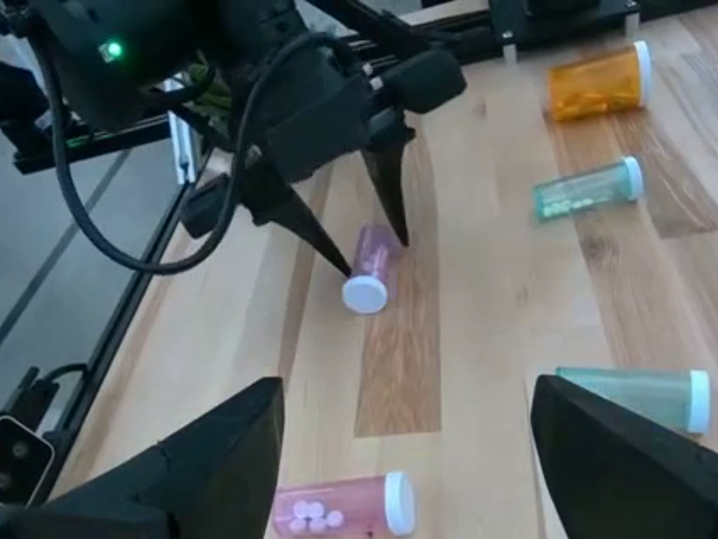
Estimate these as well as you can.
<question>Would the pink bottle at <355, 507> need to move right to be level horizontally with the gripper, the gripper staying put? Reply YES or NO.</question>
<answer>YES</answer>
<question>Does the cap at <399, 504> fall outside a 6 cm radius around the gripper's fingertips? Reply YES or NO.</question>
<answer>YES</answer>
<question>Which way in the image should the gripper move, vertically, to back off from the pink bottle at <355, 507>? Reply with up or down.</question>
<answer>up</answer>
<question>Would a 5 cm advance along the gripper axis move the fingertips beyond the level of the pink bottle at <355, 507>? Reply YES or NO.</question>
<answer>NO</answer>
